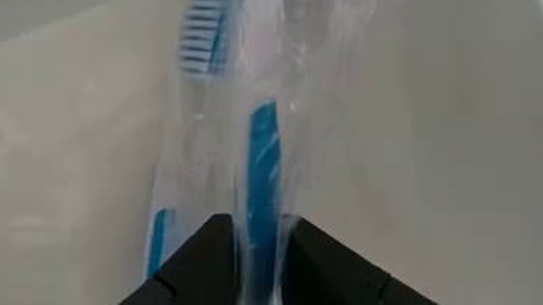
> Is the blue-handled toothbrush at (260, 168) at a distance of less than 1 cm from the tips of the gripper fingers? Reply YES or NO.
NO.
